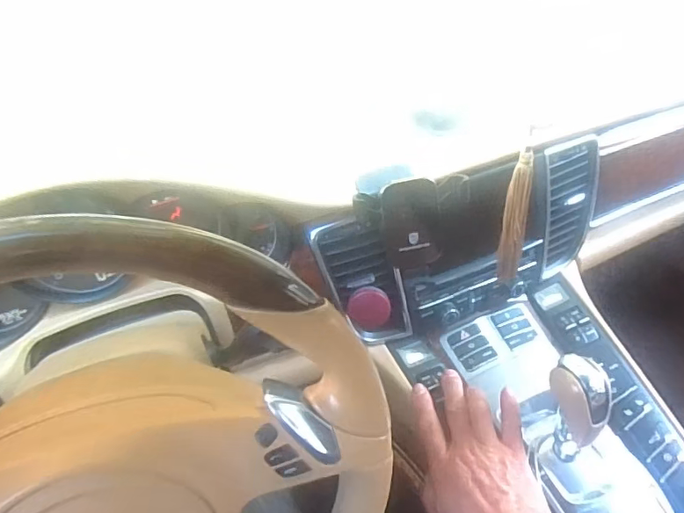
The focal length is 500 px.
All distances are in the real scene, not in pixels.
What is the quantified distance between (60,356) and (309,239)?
0.242 m

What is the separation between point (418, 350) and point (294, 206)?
0.221 m

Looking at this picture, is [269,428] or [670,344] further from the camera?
[670,344]

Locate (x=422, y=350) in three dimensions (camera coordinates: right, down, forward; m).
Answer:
(0.091, 0.107, 0.570)

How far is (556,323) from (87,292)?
0.504 m

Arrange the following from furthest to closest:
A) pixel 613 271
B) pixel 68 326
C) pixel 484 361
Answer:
1. pixel 613 271
2. pixel 484 361
3. pixel 68 326

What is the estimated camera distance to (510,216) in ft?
1.426

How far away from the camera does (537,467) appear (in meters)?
0.494

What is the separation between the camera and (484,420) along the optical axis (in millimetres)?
466

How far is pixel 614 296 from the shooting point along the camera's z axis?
4.003ft

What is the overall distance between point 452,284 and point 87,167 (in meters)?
1.205

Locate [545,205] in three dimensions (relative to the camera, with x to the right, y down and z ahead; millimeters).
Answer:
(226, -57, 559)

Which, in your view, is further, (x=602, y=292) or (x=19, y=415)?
(x=602, y=292)

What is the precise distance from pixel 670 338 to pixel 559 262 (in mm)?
656

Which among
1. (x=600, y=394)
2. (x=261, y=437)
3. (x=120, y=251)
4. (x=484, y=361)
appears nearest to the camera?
(x=120, y=251)

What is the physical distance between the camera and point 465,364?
0.559m

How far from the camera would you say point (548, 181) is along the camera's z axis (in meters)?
0.543

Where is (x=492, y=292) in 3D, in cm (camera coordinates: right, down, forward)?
(17.6, 4.2, 58.6)

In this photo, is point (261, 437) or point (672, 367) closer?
point (261, 437)

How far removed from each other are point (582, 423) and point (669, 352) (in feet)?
2.632

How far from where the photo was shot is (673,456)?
0.490 metres

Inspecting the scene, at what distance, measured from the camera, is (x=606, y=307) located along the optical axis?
4.056 ft

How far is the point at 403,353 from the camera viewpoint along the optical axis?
561 mm
